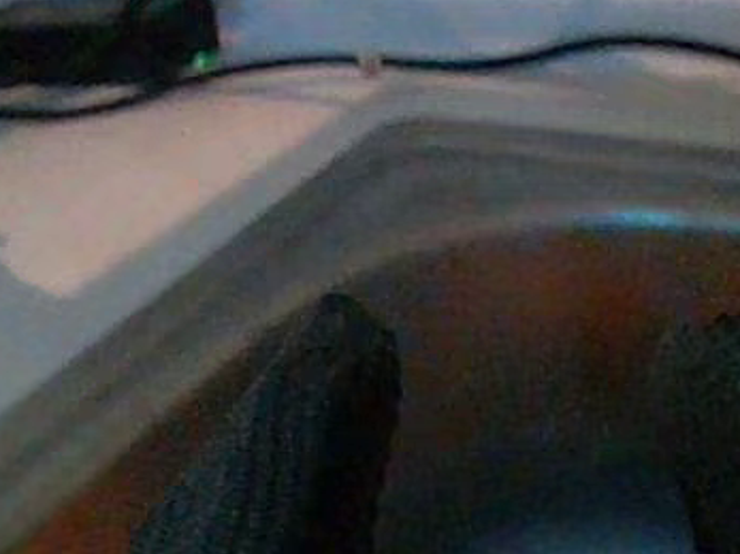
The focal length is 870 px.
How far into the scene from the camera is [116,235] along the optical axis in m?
0.307

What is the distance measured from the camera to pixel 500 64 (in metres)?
0.361

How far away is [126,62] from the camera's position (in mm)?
428

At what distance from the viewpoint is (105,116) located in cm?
40.4

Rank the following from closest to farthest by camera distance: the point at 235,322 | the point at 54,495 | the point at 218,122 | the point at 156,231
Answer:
1. the point at 54,495
2. the point at 235,322
3. the point at 156,231
4. the point at 218,122

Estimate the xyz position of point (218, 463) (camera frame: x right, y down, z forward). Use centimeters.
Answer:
(-1.3, 1.6, 7.3)

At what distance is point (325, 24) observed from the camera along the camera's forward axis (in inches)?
15.93

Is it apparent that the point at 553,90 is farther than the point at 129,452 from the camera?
Yes

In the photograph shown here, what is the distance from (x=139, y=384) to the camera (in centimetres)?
23.4

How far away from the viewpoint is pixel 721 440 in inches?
3.13

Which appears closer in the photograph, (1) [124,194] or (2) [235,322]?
(2) [235,322]

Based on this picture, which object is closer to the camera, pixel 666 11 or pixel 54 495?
pixel 54 495

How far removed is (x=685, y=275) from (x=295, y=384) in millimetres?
208

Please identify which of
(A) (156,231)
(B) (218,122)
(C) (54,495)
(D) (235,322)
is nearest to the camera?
(C) (54,495)

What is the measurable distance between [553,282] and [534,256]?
0.011 m

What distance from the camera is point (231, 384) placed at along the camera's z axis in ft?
0.793

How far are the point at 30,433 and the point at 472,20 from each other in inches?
9.54

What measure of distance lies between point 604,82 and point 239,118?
0.156 m

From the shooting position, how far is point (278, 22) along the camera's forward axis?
1.375 ft

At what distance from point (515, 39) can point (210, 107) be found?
13.9 centimetres

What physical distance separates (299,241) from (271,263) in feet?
0.044

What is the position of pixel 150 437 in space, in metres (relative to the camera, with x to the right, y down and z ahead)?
(-0.056, 0.041, 0.224)

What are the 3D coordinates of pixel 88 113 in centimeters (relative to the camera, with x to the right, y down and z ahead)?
(-12.8, -7.4, 40.6)
